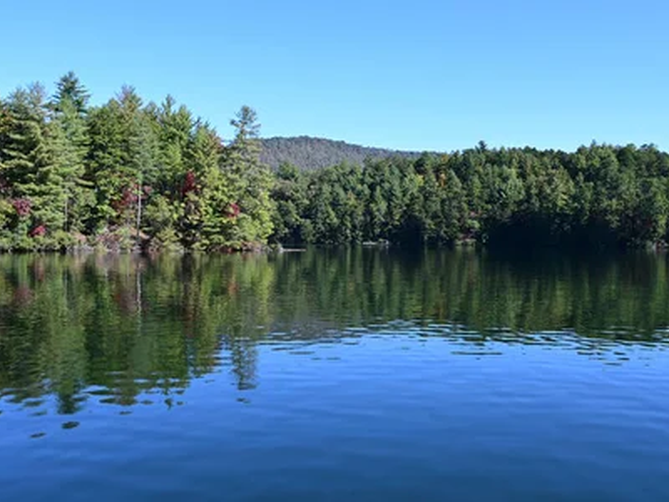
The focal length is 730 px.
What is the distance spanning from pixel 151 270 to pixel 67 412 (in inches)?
1661

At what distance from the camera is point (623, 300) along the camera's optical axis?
40806 mm

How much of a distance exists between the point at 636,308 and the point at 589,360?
16279 mm

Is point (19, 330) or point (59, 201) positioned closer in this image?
point (19, 330)

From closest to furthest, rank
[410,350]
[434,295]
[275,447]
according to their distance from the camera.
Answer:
[275,447], [410,350], [434,295]

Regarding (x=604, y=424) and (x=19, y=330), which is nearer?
(x=604, y=424)

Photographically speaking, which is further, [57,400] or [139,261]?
[139,261]

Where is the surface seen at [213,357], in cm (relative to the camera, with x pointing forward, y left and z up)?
(2198, 364, -319)

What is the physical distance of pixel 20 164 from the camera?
77258 millimetres

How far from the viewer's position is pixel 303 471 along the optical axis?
1184cm

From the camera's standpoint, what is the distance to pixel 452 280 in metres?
54.3

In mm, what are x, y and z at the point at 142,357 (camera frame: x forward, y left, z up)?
(21636, 5666, -3140)

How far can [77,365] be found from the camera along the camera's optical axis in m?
20.2

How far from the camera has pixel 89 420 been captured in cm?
1478

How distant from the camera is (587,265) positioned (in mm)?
76936

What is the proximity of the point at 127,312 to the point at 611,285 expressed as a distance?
33.9 meters

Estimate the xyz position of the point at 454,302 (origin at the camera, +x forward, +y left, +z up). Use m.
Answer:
(39.03, -6.35, -2.71)

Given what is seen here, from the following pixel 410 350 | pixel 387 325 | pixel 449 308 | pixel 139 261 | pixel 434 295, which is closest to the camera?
pixel 410 350

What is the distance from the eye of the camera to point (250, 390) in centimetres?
1770

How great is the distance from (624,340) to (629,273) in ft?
129

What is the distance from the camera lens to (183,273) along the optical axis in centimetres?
5459

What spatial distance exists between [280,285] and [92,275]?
43.5 feet

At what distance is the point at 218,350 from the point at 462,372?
25.3ft
